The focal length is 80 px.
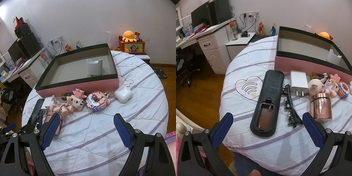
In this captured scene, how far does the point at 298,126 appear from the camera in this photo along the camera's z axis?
0.14 m

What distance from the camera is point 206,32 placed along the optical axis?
0.58 meters

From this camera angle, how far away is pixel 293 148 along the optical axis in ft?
0.37

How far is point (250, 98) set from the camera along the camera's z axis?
17.1cm

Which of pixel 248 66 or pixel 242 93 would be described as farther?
pixel 248 66

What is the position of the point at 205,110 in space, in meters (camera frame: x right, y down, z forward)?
(-0.771, 0.298, 0.877)

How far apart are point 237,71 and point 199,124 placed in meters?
1.10

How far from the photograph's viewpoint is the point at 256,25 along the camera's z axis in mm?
958

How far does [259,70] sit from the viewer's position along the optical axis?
0.698 ft

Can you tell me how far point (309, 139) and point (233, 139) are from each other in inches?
5.67

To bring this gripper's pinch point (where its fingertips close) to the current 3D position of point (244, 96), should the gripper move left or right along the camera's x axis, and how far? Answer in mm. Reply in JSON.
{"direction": "left", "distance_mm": 45}

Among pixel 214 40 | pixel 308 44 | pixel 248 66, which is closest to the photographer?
pixel 248 66

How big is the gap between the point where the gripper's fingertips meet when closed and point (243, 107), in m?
0.05

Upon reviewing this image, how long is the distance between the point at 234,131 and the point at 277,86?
0.13 m

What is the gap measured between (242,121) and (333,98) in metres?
0.20

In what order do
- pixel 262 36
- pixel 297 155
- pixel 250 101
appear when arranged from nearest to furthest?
pixel 297 155, pixel 250 101, pixel 262 36

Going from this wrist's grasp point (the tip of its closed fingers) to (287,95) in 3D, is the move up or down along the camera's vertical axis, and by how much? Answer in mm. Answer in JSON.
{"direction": "up", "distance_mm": 21}

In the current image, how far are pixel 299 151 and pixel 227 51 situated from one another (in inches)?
46.81

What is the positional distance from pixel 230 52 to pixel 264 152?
1153 mm

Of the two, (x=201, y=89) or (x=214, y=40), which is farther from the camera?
(x=201, y=89)

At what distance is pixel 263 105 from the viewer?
153 millimetres

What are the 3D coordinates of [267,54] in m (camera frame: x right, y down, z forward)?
(0.011, -0.109, 0.254)

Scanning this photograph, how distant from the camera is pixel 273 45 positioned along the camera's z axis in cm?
29.1

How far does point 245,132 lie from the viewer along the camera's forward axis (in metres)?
0.13

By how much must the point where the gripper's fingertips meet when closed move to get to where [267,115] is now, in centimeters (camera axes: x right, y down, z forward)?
(0.3, 1.2, 1.3)

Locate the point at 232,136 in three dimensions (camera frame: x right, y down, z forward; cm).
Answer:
(-6.0, 9.1, 12.9)

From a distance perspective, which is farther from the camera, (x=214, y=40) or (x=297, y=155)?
(x=214, y=40)
